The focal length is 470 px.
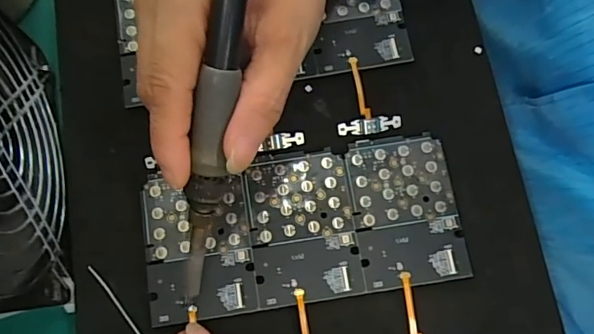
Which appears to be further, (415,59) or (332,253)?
(415,59)

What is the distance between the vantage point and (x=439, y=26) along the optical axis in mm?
284

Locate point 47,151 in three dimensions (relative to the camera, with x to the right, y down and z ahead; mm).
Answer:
(-134, -8, 249)

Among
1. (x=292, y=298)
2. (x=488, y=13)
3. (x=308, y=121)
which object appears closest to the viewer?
(x=292, y=298)

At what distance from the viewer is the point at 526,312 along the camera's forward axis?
0.804 feet

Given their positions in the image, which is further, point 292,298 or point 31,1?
point 31,1

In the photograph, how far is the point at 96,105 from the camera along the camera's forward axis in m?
0.272

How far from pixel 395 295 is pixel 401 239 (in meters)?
0.029

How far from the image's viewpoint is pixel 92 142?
268 millimetres

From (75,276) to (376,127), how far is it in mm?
183

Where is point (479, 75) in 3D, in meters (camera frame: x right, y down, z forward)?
(0.107, -0.054, 0.281)

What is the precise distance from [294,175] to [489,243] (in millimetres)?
109

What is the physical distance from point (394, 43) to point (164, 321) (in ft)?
0.651

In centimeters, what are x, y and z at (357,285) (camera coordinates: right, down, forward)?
(3.1, 6.2, 24.6)

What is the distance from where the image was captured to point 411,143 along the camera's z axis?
0.263 m

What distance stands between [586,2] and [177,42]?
187mm

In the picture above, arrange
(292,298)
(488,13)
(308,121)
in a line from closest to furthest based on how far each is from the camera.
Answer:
(292,298) < (308,121) < (488,13)

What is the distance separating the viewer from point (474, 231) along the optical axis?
25.5 cm

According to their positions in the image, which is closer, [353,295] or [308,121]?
[353,295]

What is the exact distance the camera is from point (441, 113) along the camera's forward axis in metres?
0.269

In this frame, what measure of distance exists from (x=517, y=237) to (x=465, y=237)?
27mm

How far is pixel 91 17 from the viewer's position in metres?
0.287

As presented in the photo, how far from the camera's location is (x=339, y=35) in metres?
0.277
